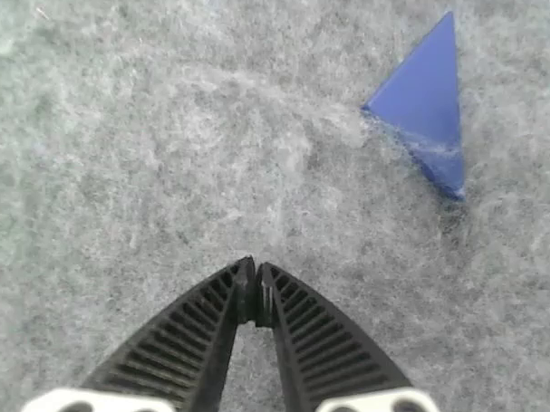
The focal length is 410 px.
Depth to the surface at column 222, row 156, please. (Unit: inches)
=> 5.3 inches
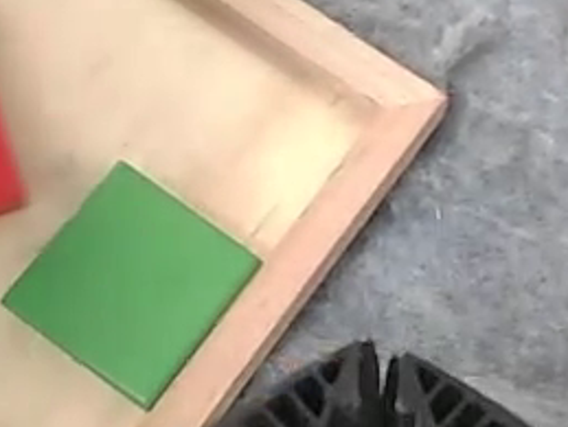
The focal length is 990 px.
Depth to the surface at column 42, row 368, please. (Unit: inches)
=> 7.9 inches
